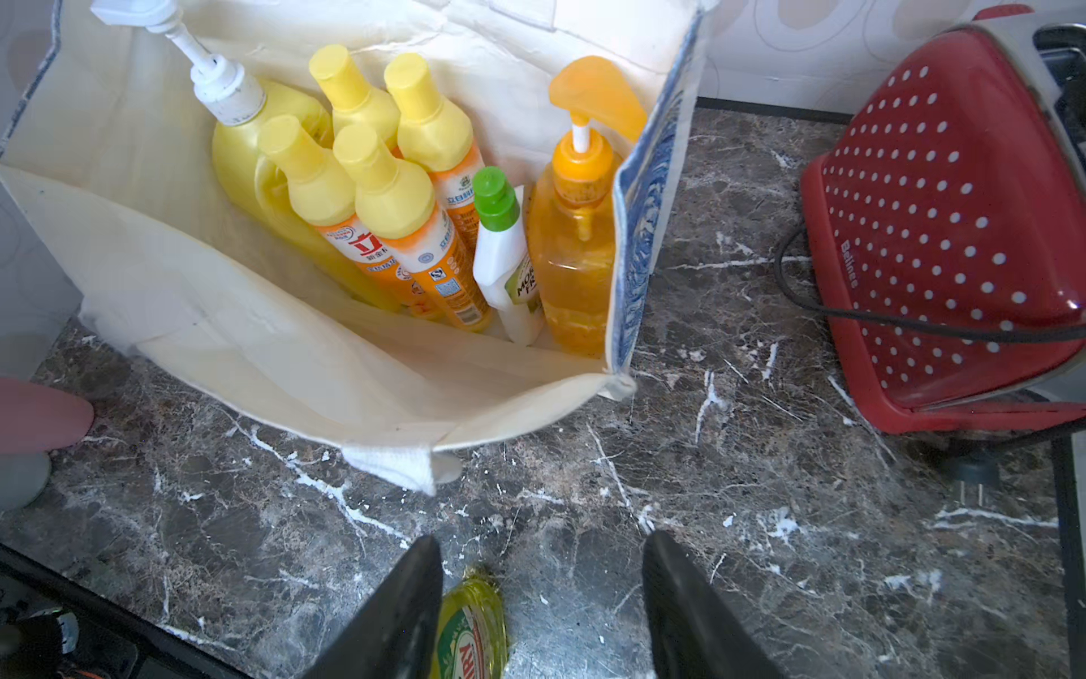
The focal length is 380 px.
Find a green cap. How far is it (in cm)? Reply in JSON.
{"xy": [495, 196], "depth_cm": 25.0}
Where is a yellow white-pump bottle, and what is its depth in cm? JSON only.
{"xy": [570, 215], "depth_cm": 23.4}
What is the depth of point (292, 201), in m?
0.260
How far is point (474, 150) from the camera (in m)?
0.281
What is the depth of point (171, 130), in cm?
25.2
